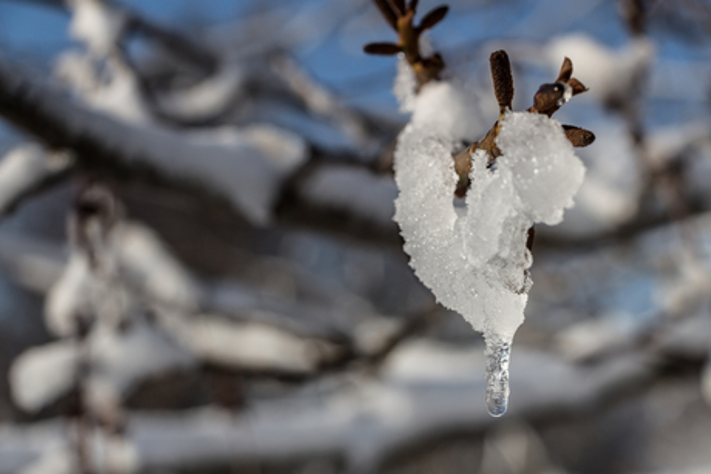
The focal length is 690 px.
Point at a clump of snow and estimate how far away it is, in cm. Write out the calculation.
Position in the image: (487, 218)
Endpoints: (450, 85), (493, 413)
Size in the image = sqrt((493 - 450)^2 + (413 - 85)^2) = 331 px
True size: about 7.7 cm
Depth = focal length * true size / size in the image = 690 * 7.7 / 331 = 16.1 cm
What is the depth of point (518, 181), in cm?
14.9
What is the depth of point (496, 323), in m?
0.162
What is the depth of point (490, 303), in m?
0.163
